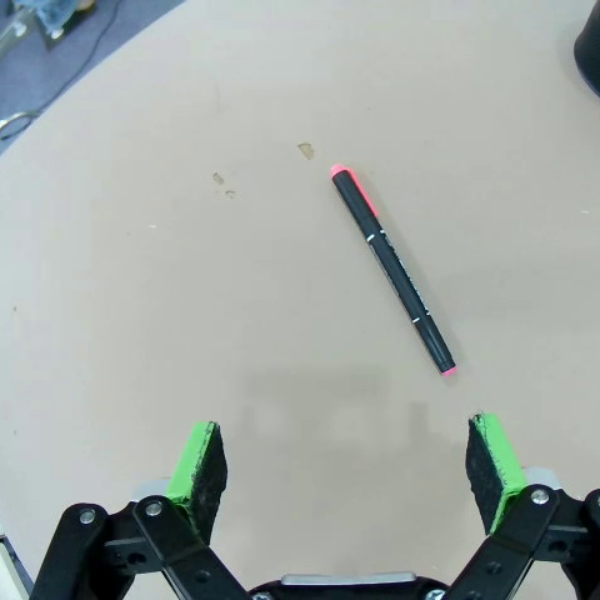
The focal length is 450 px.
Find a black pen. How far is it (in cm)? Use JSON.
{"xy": [393, 270], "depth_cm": 24.5}
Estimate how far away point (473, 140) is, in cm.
25.2
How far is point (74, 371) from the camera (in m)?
0.276
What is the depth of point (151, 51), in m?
0.296
